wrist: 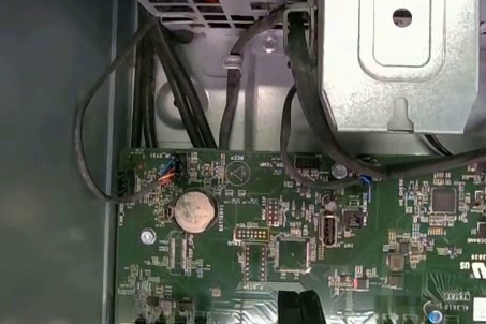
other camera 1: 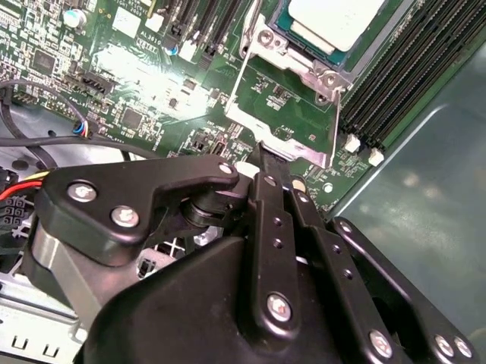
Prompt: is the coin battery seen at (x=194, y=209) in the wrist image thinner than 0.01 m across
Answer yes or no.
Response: No

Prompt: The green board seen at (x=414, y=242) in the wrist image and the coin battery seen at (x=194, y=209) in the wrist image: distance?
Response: About 0.11 m

